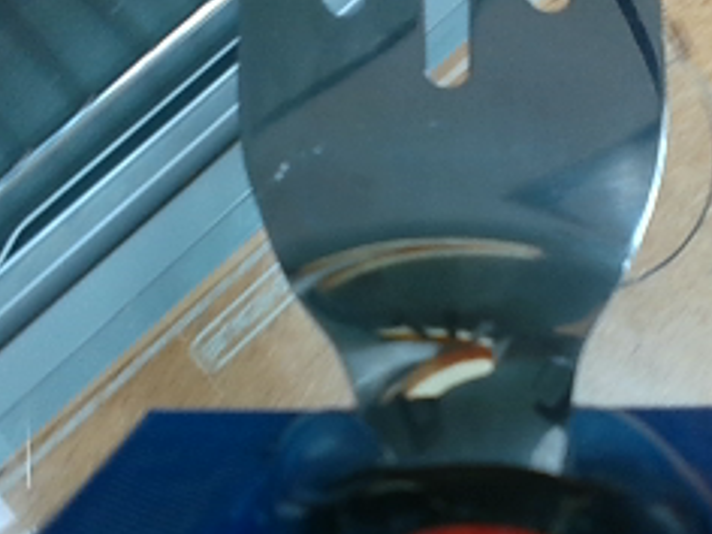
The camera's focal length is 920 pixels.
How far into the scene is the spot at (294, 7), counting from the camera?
Approximately 10.4 centimetres.
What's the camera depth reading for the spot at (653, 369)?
Approximately 32.6 centimetres.
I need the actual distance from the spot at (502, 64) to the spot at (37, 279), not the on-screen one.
Roughly 18.5 centimetres in a straight line.
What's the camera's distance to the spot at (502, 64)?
Somewhere near 10.2 centimetres.
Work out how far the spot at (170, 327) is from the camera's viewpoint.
Around 33.2 centimetres.
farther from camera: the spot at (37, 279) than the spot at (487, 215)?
Yes
